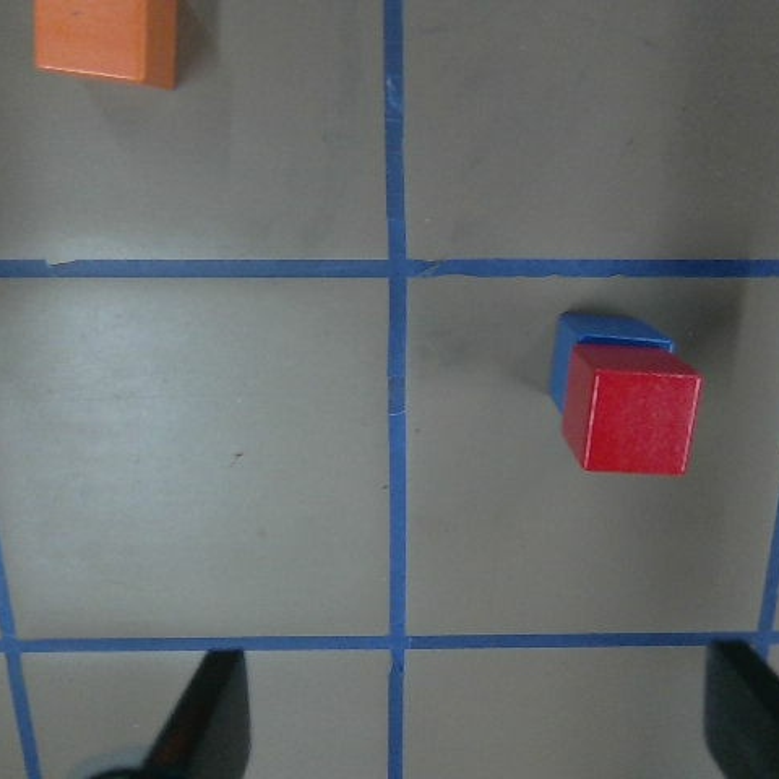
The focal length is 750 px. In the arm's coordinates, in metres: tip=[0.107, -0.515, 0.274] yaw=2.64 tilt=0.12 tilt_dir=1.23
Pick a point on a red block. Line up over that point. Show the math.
Red block: at (633, 396)
Where the gripper would land: (426, 378)
Offset right in the image ≈ 0.091 m
Offset up in the image ≈ 0.010 m, ignoring height (the point only appears below the landing spot because of the viewpoint)
Image right, in the arm's axes = (cos(yaw), sin(yaw)) = (cos(2.64), sin(2.64)) = (-0.877, 0.481)
Image up, in the arm's axes = (-sin(yaw), cos(yaw)) = (-0.481, -0.877)
Move = offset right * image right + offset up * image up = 0.091 * (-0.877, 0.481) + 0.010 * (-0.481, -0.877) = (-0.085, 0.035) m
Target = tip + move = (0.107, -0.515) + (-0.085, 0.035) = (0.022, -0.480) m
Length of the move = sqrt((-0.085)^2 + 0.035^2) = 0.092 m
Lined up to begin with (within 0.02 m)? 0.092 >= 0.02, so no
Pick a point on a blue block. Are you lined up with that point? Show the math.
Blue block: at (580, 328)
Where the gripper would land: (426, 378)
Offset right in the image ≈ 0.080 m
Offset up in the image ≈ 0.033 m
Image right, in the arm's axes = (cos(yaw), sin(yaw)) = (cos(2.64), sin(2.64)) = (-0.877, 0.481)
Image up, in the arm's axes = (-sin(yaw), cos(yaw)) = (-0.481, -0.877)
Move = offset right * image right + offset up * image up = 0.080 * (-0.877, 0.481) + 0.033 * (-0.481, -0.877) = (-0.086, 0.010) m
Target = tip + move = (0.107, -0.515) + (-0.086, 0.010) = (0.021, -0.505) m
Length of the move = sqrt((-0.086)^2 + 0.010^2) = 0.087 m
Lined up (within 0.02 m)? 0.087 >= 0.02, so no
